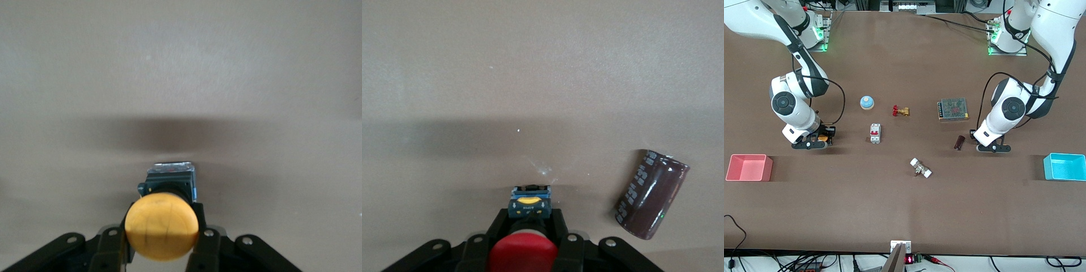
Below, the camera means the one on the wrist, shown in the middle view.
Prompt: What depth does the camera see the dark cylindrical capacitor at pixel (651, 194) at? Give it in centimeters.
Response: The dark cylindrical capacitor at pixel (651, 194) sits about 15.4 centimeters away.

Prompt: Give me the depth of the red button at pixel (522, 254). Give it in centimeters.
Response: 10.5 centimeters, roughly.

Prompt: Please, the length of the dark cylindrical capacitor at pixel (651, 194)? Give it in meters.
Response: It comes to about 0.061 meters.

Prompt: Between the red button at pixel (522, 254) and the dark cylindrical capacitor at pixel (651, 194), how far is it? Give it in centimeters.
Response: About 10.1 centimeters.

